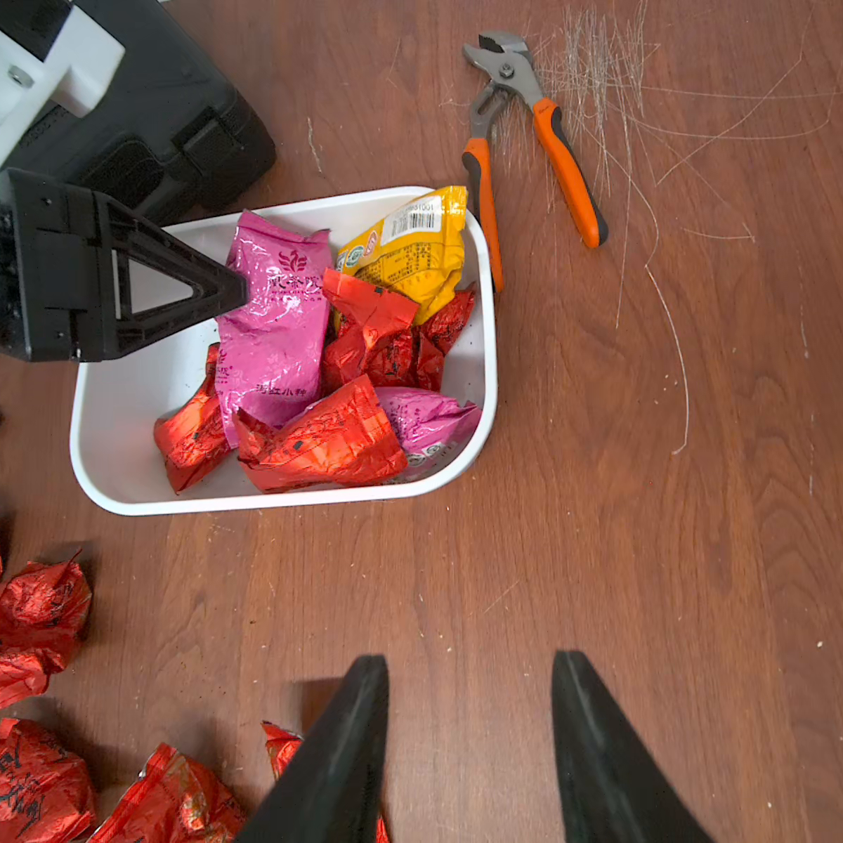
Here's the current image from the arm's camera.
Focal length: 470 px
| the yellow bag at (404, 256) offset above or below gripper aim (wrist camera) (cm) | up: 5 |
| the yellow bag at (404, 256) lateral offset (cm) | left: 4 |
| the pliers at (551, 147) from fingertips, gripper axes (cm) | right: 5 / up: 10 / forward: 30 |
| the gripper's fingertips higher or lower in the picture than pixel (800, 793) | higher |
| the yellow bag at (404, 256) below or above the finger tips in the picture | above |
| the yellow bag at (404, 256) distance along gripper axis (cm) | 19 |
